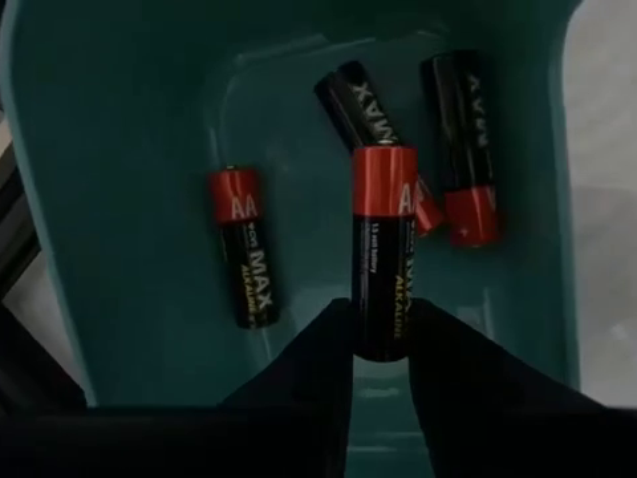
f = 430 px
**Question:** If this image were a map with north pointing up, which of the dark cylindrical battery at <384, 163> or the dark AA battery at <453, 71> would lie further north?
A) the dark cylindrical battery
B) the dark AA battery
**Answer:** B

**Question:** To find the teal bin at <157, 88> in a copy of this photo rotated 180 degrees, should you look on the left or right?
A) left
B) right
**Answer:** B

**Question:** If this photo were flipped upside down, would the dark AA battery at <453, 71> appear above the dark cylindrical battery at <384, 163>?
A) yes
B) no
**Answer:** B

